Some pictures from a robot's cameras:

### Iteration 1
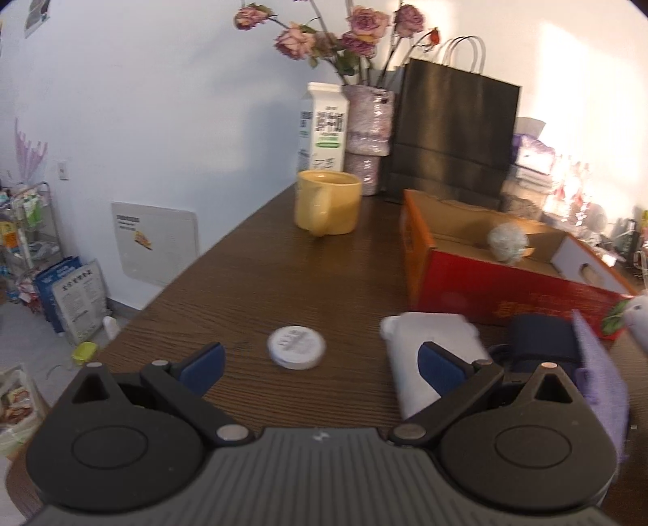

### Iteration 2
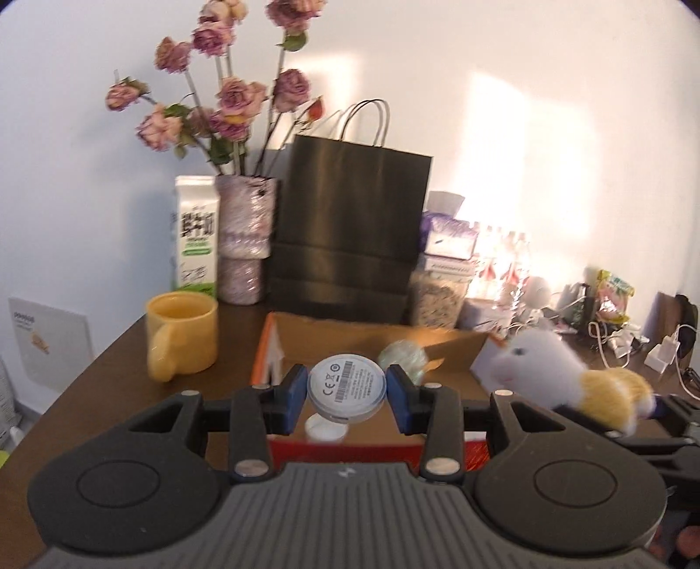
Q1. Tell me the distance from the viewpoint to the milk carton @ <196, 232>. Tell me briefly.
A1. Close to 0.498 m.

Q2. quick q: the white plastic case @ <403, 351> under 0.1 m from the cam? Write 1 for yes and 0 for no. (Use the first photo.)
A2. 0

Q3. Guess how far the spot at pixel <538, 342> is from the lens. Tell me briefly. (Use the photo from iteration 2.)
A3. 0.195 m.

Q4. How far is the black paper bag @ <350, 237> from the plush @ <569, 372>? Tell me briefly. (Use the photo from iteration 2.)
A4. 0.461 m

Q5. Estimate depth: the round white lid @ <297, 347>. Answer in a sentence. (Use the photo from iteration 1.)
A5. It's roughly 0.221 m from the lens.

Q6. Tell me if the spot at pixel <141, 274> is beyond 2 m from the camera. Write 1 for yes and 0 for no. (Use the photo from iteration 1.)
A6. 0

